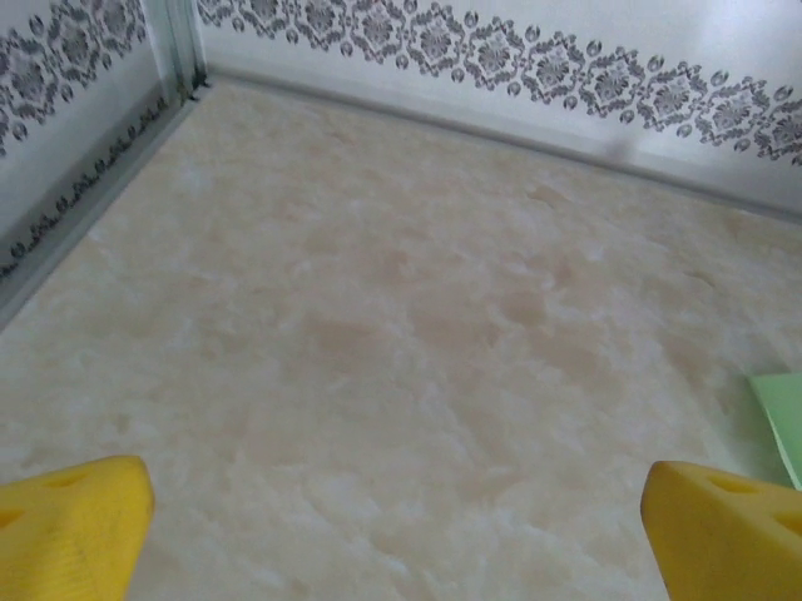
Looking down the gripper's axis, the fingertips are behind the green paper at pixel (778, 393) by twenty-two centimetres.
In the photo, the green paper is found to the right of the gripper.
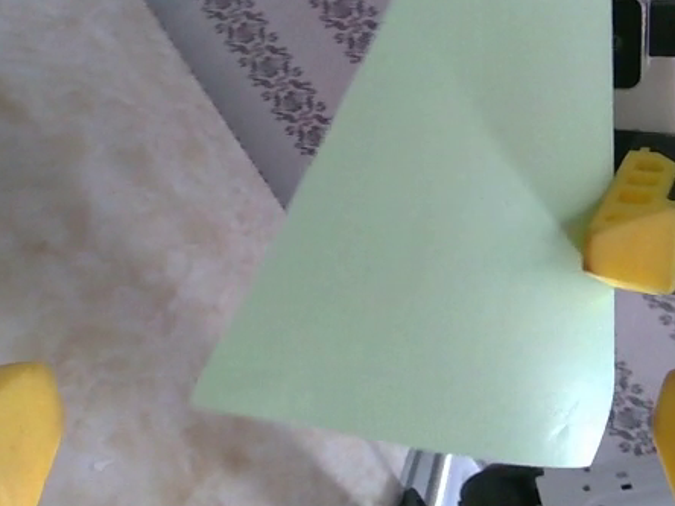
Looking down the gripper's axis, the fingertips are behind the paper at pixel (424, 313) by seven centimetres.
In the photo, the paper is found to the right of the gripper.
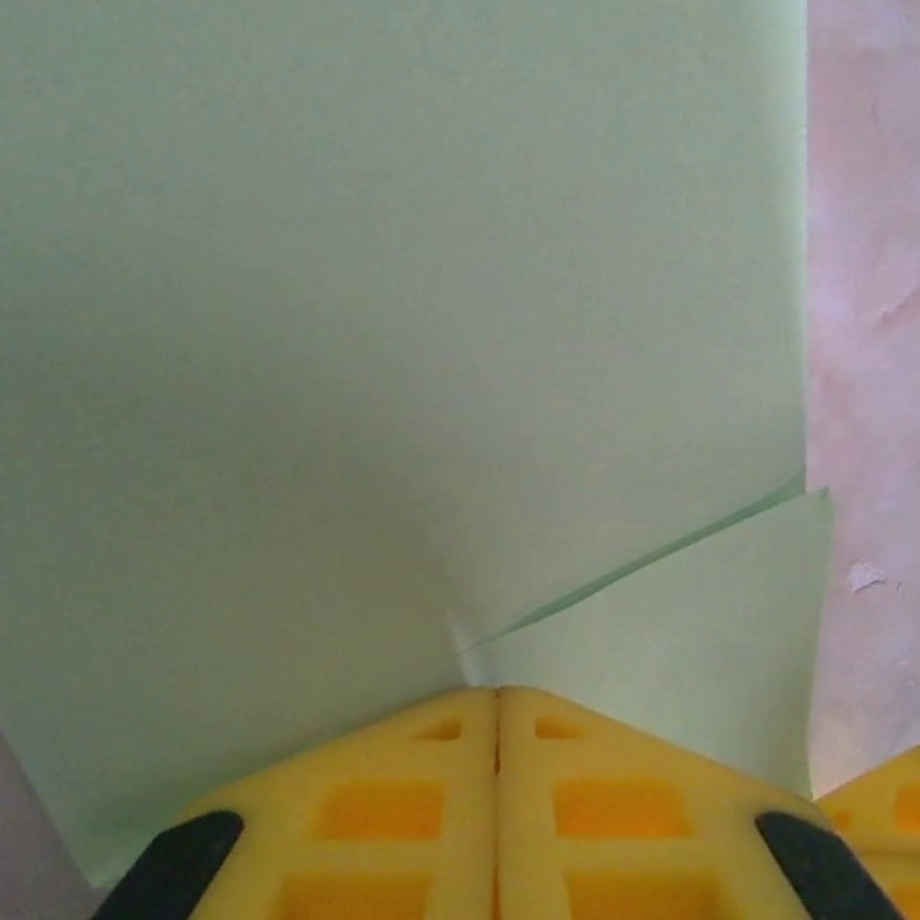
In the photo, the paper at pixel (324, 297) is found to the left of the gripper.
